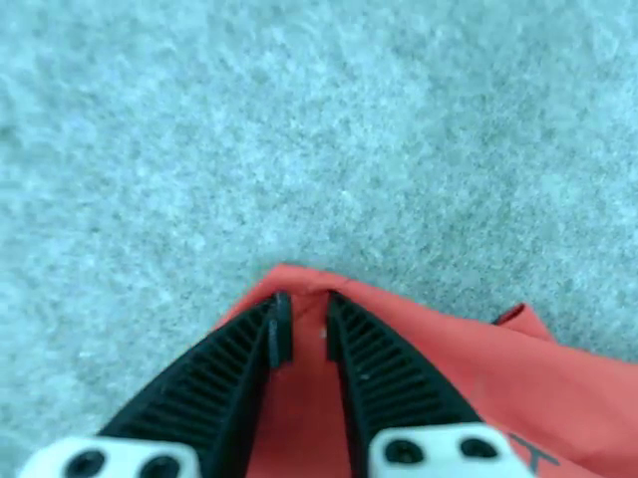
deeper of the grey table near [299, 119] and pixel [589, 392] - pixel [589, 392]
the red shirt near [498, 373] z distance from camera - 13.1 cm
pixel [619, 337] z-depth - 15.2 cm
